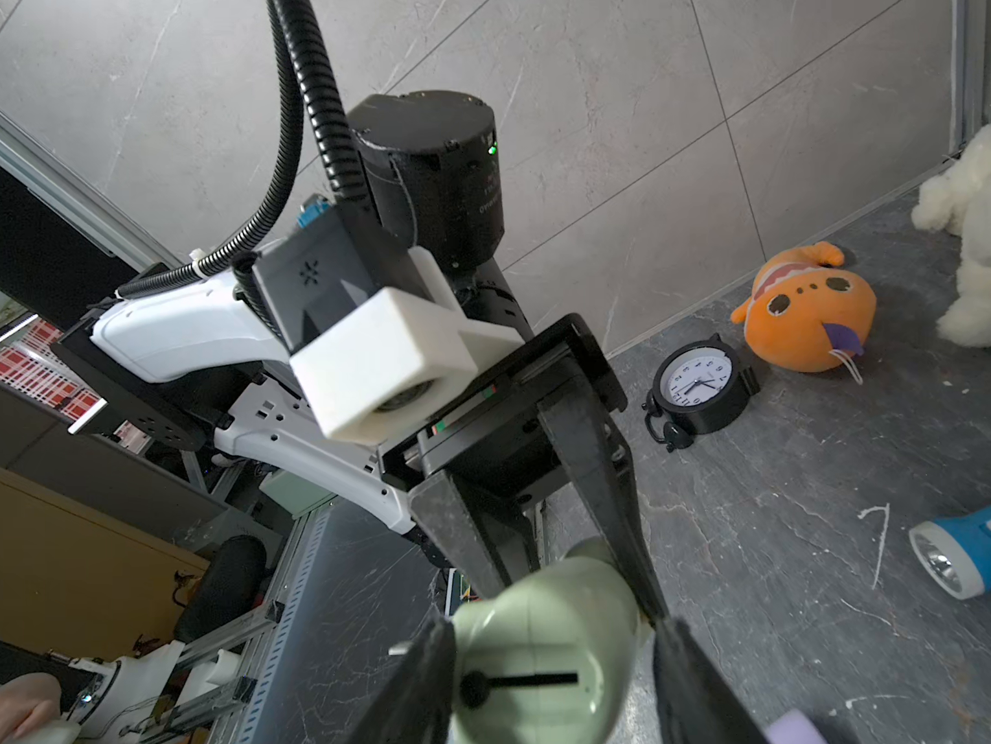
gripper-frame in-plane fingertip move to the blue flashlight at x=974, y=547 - 267mm right / 125mm down.
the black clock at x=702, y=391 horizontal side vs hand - Right.
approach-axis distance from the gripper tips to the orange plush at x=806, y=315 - 340mm.
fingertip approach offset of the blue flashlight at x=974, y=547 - 150mm.
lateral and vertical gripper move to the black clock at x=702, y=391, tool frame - 158mm right / 139mm down.
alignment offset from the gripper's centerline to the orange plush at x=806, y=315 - 231mm right / 40mm down.
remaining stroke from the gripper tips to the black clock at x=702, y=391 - 384mm.
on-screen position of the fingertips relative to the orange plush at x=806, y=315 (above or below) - Below.
